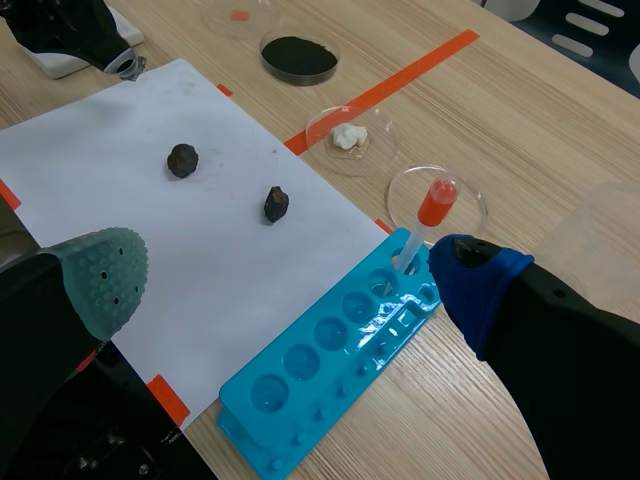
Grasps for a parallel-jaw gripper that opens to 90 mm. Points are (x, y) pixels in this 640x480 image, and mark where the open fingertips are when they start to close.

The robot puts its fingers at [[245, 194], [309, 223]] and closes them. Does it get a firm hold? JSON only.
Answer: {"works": true}

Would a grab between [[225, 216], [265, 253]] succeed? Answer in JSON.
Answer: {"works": false, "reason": "misses"}

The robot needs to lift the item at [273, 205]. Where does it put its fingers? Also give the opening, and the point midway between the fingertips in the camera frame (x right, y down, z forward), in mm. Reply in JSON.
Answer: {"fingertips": [[251, 208], [300, 209]], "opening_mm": 41, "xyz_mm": [-42, -24, 326]}

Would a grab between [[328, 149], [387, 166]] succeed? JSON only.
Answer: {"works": false, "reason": "slips"}

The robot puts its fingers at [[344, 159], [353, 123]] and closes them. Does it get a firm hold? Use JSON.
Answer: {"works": true}

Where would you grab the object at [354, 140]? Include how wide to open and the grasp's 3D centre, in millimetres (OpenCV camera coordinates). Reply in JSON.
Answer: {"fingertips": [[344, 167], [351, 117]], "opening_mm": 67, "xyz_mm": [21, -93, 377]}

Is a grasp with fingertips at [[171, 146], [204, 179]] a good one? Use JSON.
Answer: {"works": true}

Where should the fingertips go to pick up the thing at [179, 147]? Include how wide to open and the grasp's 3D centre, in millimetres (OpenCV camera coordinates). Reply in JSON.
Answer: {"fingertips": [[156, 171], [211, 159]], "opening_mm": 47, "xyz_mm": [-123, -62, 337]}

